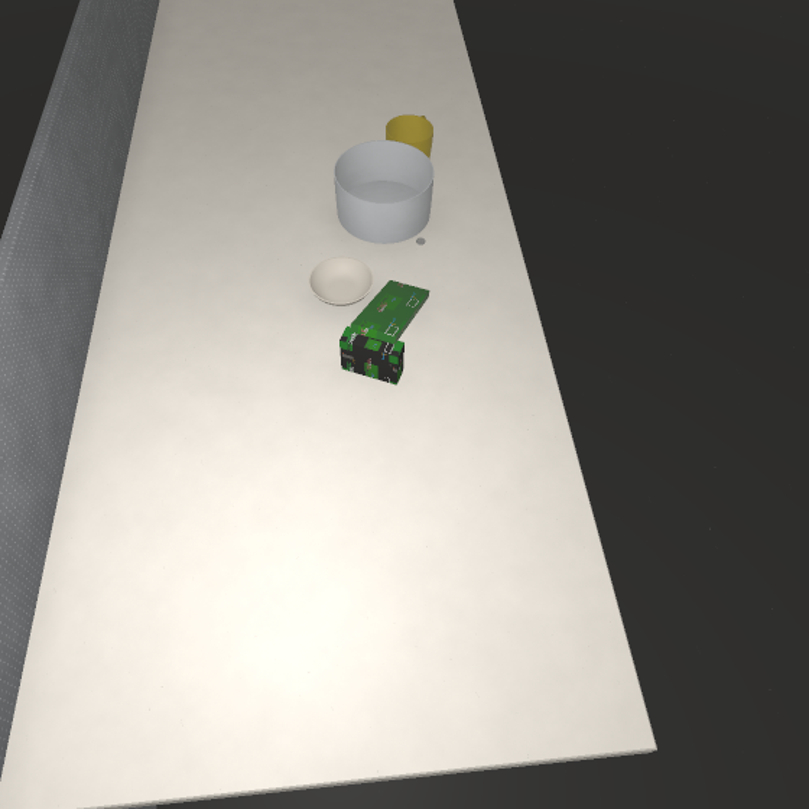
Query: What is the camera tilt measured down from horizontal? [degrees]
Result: 56
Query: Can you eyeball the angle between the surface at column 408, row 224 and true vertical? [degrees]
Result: 2
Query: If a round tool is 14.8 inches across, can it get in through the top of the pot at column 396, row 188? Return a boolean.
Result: false
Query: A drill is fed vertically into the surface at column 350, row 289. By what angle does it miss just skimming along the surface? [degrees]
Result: 88
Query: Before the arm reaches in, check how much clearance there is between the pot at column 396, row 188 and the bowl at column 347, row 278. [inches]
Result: 3.1
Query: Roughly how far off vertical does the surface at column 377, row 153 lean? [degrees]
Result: 1
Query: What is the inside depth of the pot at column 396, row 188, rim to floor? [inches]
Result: 3.7
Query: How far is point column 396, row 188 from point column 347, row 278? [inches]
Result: 10.7
